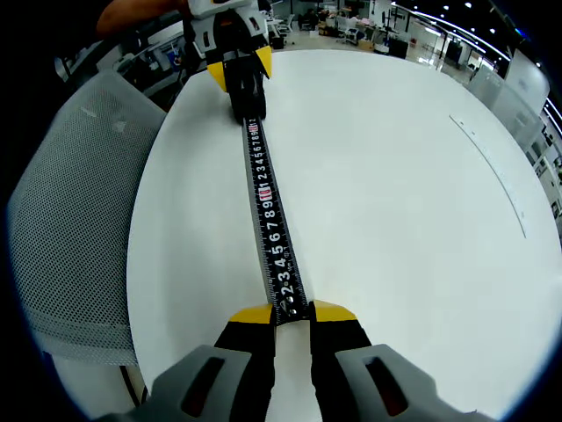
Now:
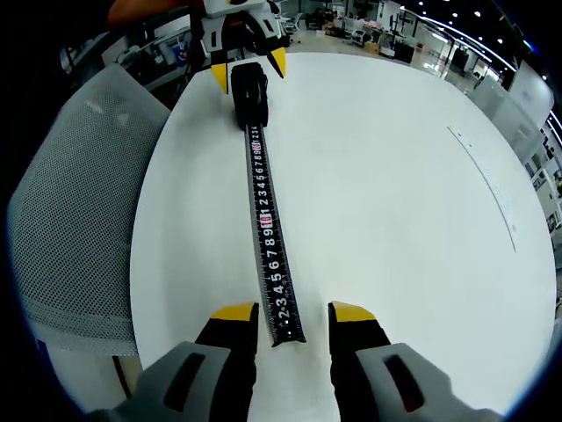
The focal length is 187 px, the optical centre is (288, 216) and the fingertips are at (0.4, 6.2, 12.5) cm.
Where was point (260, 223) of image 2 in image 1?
[262, 217]
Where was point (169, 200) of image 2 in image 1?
[166, 200]
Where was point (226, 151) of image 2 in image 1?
[224, 149]
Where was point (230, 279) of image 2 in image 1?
[232, 281]
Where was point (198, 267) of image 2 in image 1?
[198, 270]
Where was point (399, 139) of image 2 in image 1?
[400, 130]
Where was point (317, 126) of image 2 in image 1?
[316, 119]
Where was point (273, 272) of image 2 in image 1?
[281, 271]
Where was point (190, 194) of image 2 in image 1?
[187, 193]
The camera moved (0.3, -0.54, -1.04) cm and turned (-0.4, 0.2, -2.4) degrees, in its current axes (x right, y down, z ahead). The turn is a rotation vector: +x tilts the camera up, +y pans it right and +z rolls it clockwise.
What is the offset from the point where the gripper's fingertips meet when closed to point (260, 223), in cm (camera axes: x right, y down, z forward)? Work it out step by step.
Same point in image 1: (262, 217)
Lens distortion: small
Corrected for the turn = (262, 217) rotated by (0.4, -0.2, 2.4) degrees = (261, 215)
Disparity in y = 215 - 223 = -8 px, too small to triangulate
Estimated depth: about 16.4 cm
Right of the camera = (x - centre x) * depth / focal length = (260 - 288) * 16.4 / 187 = -2.5 cm
Down from the camera = (y - centre y) * depth / focal length = (223 - 216) * 16.4 / 187 = 0.6 cm
From the fingertips = (right, down, depth) - fingertips = (-2.5, 0.6, 16.4) - (0.4, 6.2, 12.5) = (-2.9, -5.6, 3.9) cm
Between the fingers? no
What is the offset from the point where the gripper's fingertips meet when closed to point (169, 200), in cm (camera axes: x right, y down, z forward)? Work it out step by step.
Same point in image 1: (166, 200)
Lens distortion: too large to triangulate
Estimated depth: about 19.2 cm
Right of the camera: about -14.3 cm
Down from the camera: about -1.9 cm
From the fingertips = (right, down, depth) - fingertips = (-14.3, -1.9, 19.2) - (0.4, 6.2, 12.5) = (-14.7, -8.1, 6.7) cm
Between the fingers? no
